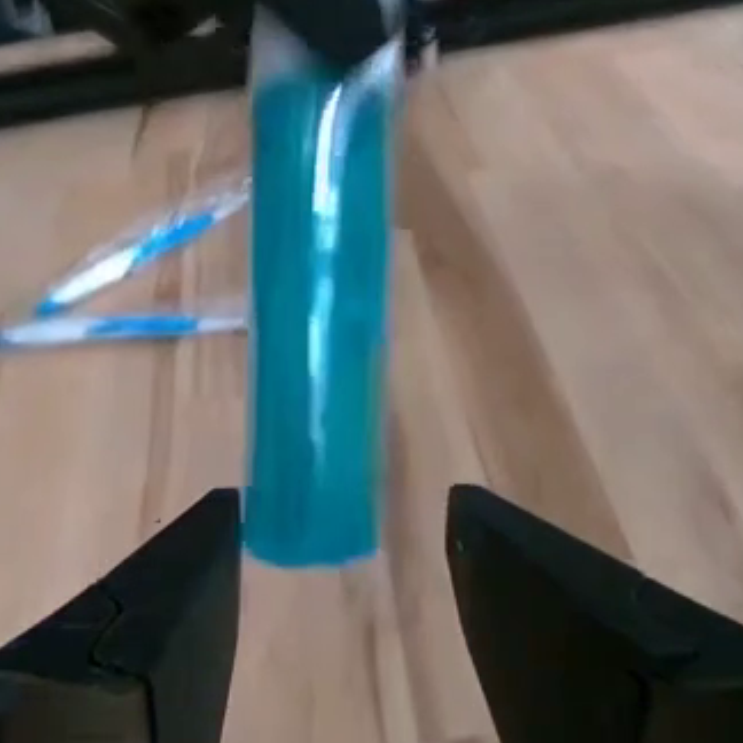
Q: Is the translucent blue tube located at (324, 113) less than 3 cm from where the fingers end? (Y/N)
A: N.
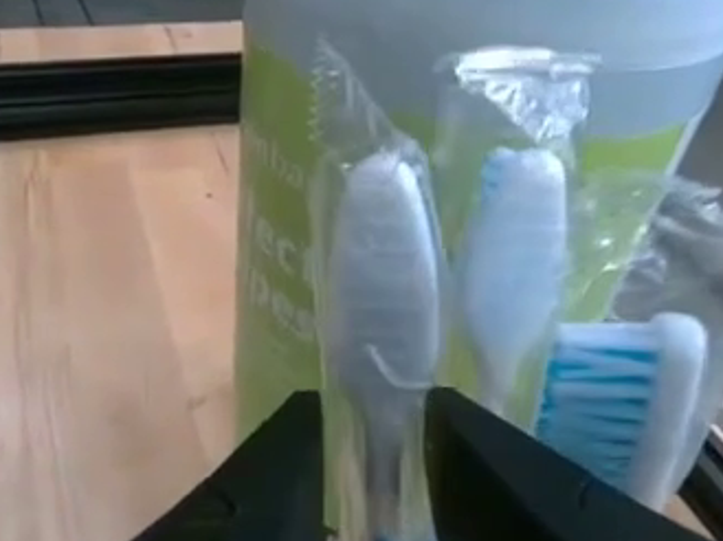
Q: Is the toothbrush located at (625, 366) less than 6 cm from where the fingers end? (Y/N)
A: Y.
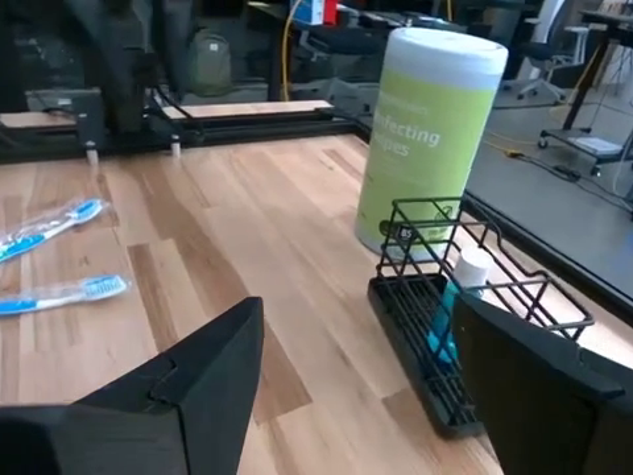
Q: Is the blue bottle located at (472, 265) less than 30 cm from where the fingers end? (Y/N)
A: Y.
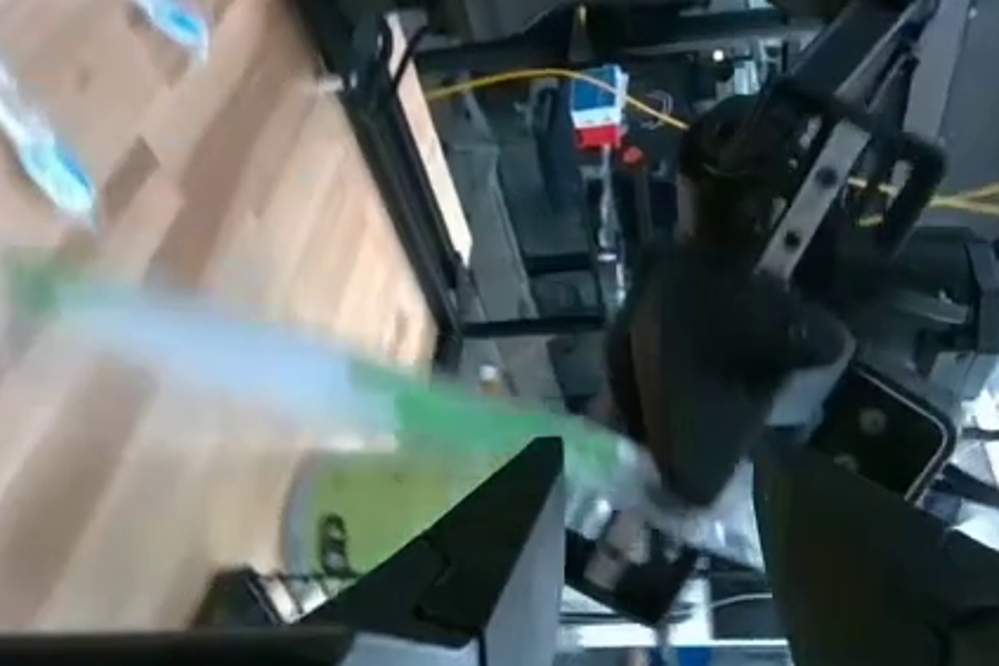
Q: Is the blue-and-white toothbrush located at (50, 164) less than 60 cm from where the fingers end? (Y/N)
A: Y.
